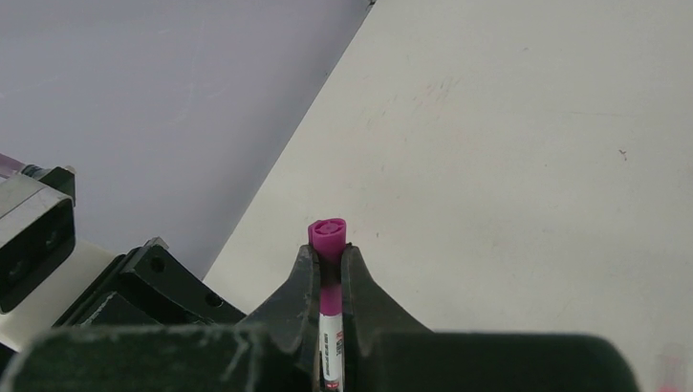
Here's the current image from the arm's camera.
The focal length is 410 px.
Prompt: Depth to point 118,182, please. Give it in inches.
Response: Roughly 24.5 in

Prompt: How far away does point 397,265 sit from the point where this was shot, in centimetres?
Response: Roughly 41.8 cm

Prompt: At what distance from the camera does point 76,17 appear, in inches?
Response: Roughly 21.7 in

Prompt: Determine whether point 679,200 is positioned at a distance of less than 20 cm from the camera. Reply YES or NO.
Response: NO

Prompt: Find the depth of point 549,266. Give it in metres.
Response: Roughly 0.323 m

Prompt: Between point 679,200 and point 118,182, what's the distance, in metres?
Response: Roughly 0.671 m

